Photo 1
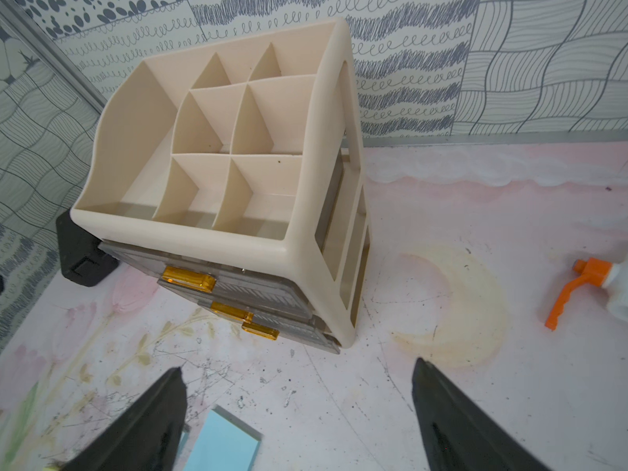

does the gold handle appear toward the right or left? Left
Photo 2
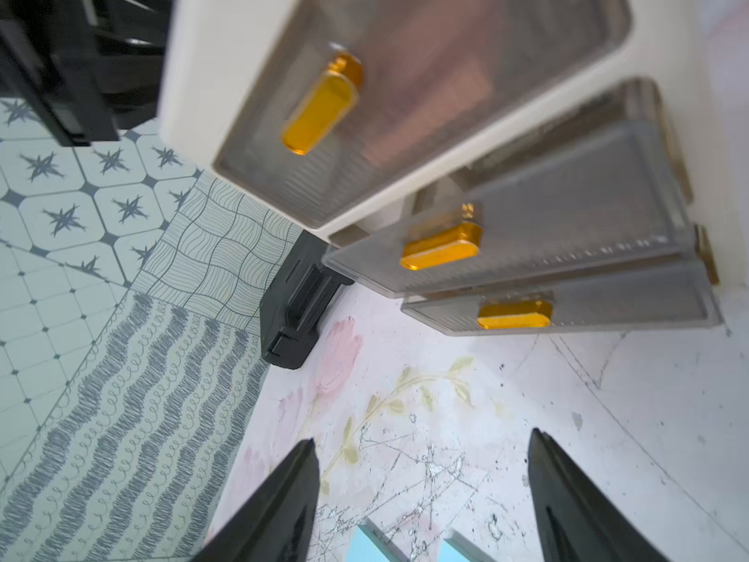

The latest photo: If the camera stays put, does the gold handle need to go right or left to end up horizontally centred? Left
